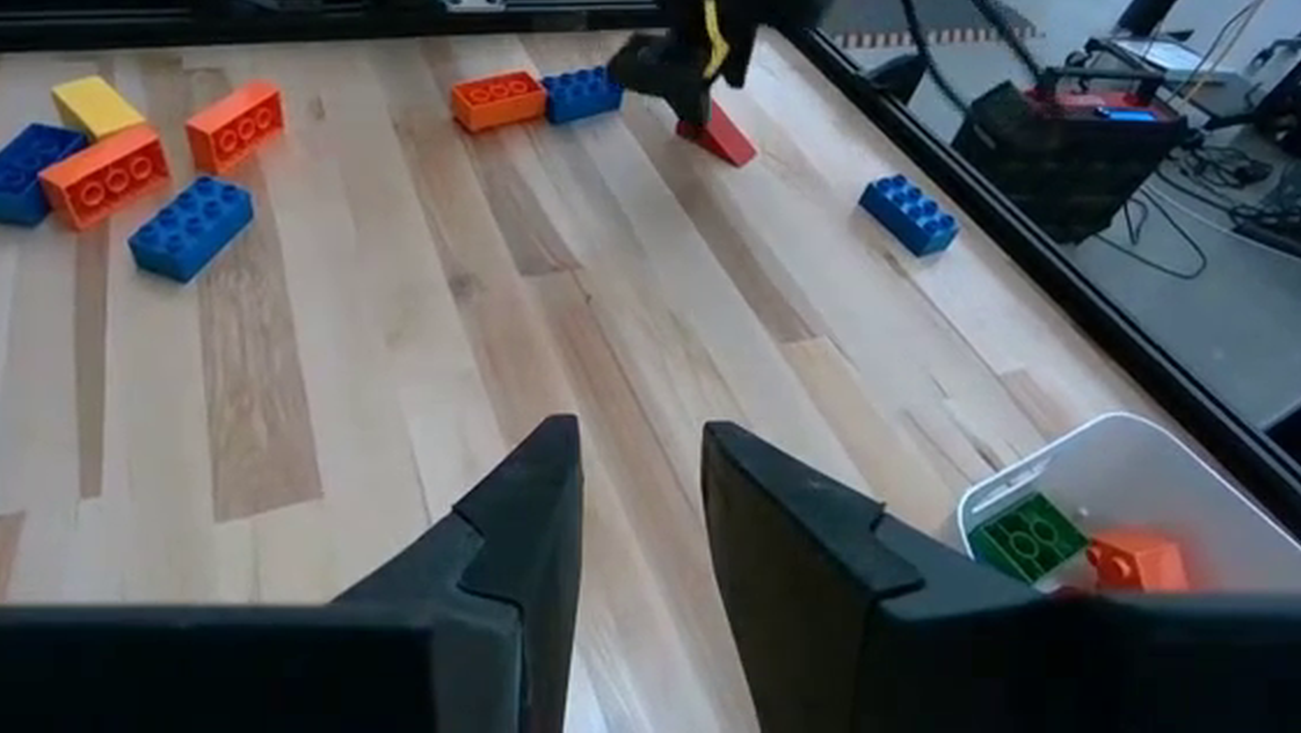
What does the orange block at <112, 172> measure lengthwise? 67mm
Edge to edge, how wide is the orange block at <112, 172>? 36mm
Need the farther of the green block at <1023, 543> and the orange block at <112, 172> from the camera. the orange block
